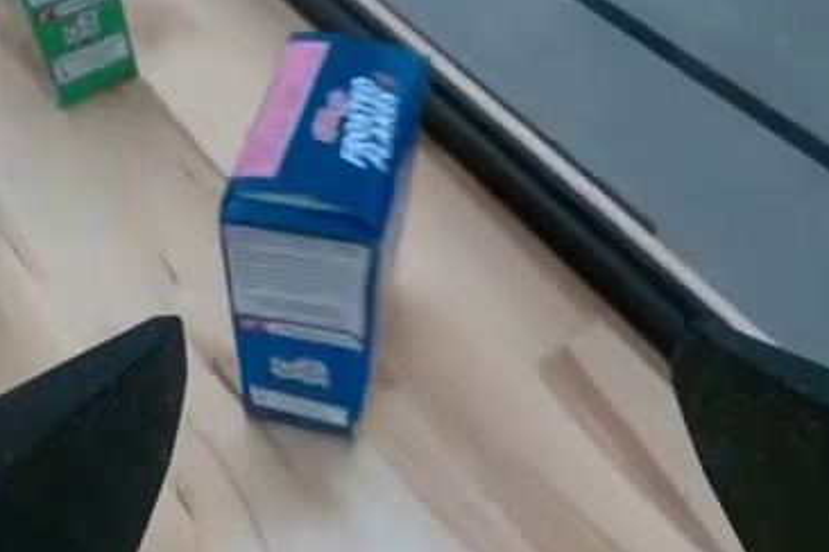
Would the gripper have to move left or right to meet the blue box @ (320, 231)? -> Left.
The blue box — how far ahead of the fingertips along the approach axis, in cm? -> 7.0 centimeters.
